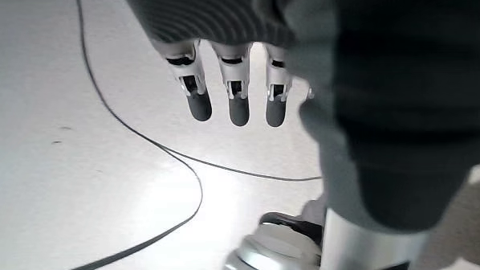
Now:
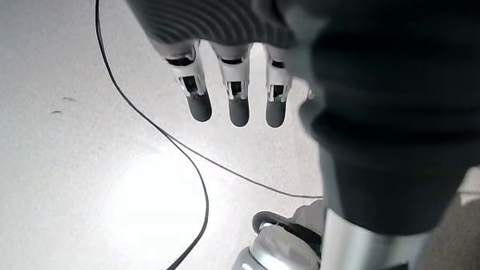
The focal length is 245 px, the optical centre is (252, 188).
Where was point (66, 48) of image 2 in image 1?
[58, 80]
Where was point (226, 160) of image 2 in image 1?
[224, 165]
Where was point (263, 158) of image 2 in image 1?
[261, 158]
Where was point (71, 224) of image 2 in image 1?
[81, 250]
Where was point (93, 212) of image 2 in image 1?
[100, 235]
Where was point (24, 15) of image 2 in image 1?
[17, 55]
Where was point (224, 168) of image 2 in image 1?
[222, 174]
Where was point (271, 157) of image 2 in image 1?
[269, 156]
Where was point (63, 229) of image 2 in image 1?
[73, 256]
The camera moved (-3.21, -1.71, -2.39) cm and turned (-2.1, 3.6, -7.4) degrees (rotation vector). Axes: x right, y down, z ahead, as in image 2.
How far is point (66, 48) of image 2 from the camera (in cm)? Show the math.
Match in image 1: (58, 80)
Lens distortion: too large to triangulate
Depth by eye ≈ 63.9 cm
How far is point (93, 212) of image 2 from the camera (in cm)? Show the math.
Match in image 1: (100, 235)
Lens distortion: small
Without the rotation = (100, 235) rotated by (2.1, -3.6, 7.4) degrees = (74, 206)
Disparity in x = 74 − 93 = -19 px
Pixels from centre = 74 − 252 = -178 px
Depth = (focal length × move right − pixels from centre × move ahead) ÷ disparity = (245 × (-3.21) − (-178) × (-2.39)) ÷ (-19) = (-786.45 − 425.42) ÷ (-19) = -1211.87 ÷ (-19) = 63.8 cm
